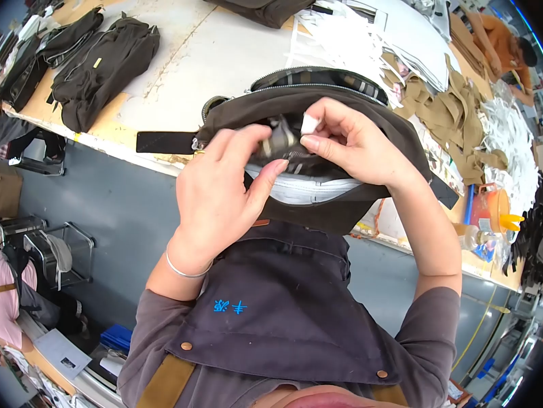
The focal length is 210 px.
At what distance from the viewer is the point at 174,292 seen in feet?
0.802

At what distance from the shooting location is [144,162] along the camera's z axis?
1.201 ft

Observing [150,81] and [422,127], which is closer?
[150,81]

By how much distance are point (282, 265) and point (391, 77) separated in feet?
1.583

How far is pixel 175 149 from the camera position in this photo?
7.04 inches

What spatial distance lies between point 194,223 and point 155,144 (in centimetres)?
8.1

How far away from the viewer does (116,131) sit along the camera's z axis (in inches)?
12.90

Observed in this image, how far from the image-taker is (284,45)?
1.192ft

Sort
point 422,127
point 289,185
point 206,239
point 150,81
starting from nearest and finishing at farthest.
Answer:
1. point 206,239
2. point 289,185
3. point 150,81
4. point 422,127

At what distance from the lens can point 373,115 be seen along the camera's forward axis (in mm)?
199

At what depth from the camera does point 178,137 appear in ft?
0.574

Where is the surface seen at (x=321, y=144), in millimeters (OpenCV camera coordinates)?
(52, -60, 206)

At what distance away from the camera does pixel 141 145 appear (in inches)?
6.25

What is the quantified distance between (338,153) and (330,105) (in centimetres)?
5.0

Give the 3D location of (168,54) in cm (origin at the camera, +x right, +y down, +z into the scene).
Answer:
(-22.3, -33.3, 33.5)

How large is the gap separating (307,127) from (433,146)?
425 mm

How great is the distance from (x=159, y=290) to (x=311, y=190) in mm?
248

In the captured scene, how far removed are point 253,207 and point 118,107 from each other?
15.44 inches

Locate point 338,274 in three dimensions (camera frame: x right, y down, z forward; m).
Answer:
(0.132, 0.137, 0.383)

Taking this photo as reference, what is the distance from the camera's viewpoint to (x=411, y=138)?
21.2cm

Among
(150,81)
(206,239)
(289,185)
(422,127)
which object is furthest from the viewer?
(422,127)
